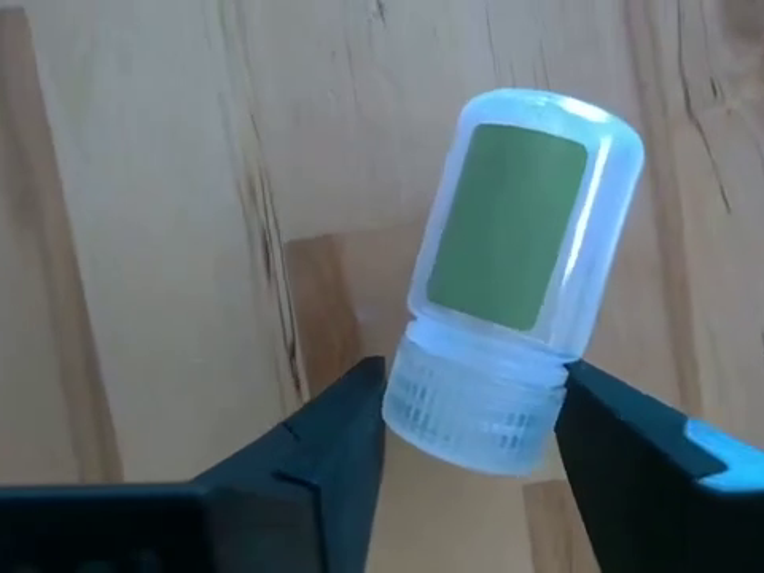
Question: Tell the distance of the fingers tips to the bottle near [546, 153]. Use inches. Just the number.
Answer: 1.9

